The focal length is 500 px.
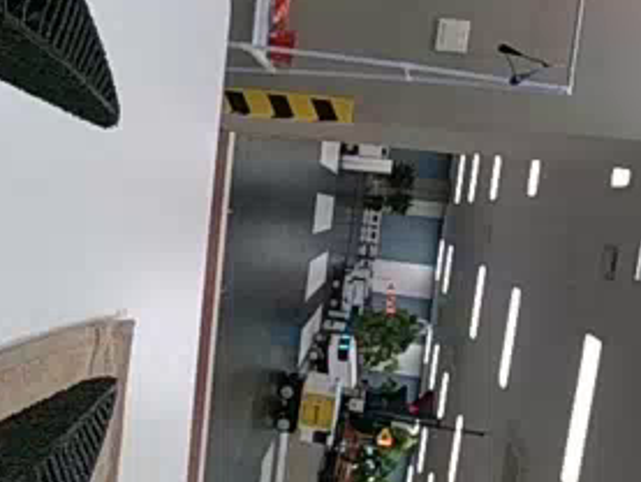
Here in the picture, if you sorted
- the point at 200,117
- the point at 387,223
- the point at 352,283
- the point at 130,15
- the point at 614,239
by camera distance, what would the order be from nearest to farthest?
the point at 130,15 < the point at 200,117 < the point at 614,239 < the point at 352,283 < the point at 387,223

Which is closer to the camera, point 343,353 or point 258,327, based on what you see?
point 258,327

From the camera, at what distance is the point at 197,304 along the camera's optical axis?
1.887 feet

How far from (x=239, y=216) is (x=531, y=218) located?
4.078m

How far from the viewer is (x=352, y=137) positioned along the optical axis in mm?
2570

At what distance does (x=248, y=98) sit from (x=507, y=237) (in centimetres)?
581.4

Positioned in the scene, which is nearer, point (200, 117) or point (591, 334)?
point (200, 117)

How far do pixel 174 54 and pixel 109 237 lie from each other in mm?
180

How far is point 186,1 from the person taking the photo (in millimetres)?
462

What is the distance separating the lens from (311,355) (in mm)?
7548

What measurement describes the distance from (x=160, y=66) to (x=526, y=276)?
6174 mm

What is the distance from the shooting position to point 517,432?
5538 mm

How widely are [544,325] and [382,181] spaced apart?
948.9 cm

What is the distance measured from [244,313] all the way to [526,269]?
12.395ft

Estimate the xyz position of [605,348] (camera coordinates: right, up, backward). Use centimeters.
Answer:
(210.1, -79.6, -367.5)

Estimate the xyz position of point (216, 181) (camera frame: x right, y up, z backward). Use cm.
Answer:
(-59.8, 33.9, -288.8)

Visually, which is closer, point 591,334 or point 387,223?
point 591,334

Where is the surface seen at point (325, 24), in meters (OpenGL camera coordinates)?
(0.019, 0.881, -2.051)

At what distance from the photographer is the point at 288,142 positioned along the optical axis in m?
4.643

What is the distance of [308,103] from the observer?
208.4 centimetres

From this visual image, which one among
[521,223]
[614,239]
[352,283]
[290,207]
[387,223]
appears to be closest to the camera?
[614,239]

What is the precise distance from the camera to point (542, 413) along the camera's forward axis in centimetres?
481.0

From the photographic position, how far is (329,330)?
854.7 cm
